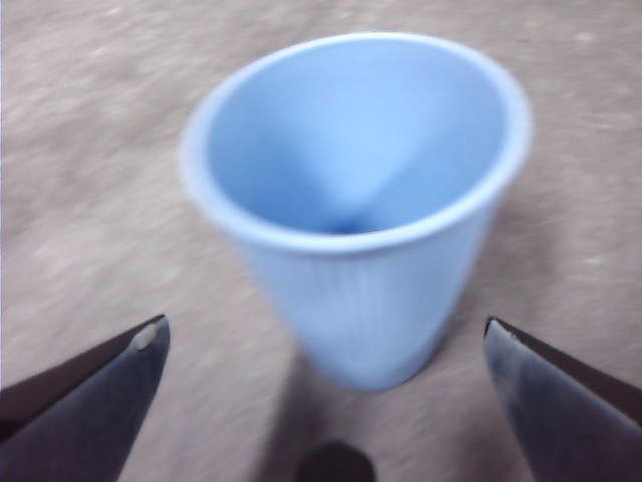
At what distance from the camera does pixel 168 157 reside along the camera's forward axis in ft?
0.94

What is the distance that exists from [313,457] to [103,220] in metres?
0.18

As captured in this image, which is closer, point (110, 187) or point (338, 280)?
point (338, 280)

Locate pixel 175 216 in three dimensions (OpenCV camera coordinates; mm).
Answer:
(-86, -13, 252)

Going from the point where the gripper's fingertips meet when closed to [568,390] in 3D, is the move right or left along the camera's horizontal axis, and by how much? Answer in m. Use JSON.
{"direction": "right", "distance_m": 0.050}

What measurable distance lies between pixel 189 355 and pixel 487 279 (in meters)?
0.14

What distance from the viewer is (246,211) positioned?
0.428ft

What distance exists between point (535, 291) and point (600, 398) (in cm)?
11.3

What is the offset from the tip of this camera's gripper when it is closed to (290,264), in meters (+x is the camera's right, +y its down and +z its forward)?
(-0.008, -0.021, -0.038)

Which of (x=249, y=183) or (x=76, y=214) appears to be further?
(x=76, y=214)

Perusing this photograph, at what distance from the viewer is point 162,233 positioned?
9.67 inches

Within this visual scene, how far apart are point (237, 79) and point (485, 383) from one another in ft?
0.45

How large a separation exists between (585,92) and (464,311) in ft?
0.57

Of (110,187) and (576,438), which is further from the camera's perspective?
(110,187)

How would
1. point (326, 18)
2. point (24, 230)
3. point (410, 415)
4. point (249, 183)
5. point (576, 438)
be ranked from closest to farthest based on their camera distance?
point (576, 438)
point (249, 183)
point (410, 415)
point (24, 230)
point (326, 18)

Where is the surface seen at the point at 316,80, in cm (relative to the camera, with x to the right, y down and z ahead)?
(-0.4, -4.8, 13.8)

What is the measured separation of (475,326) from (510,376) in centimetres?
7.2

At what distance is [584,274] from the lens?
197 millimetres

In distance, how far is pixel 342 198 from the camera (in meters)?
0.17

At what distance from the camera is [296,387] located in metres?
0.18

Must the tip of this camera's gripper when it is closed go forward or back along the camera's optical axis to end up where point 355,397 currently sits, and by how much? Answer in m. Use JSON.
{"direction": "forward", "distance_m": 0.042}

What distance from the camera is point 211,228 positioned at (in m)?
0.24

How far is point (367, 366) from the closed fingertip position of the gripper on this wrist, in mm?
25

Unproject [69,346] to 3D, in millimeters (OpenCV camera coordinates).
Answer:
(-118, 49, 207)

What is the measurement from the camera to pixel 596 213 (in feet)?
0.71

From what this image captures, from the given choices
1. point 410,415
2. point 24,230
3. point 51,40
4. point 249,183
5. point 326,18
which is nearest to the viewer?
point 249,183

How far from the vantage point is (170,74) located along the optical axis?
0.35 m
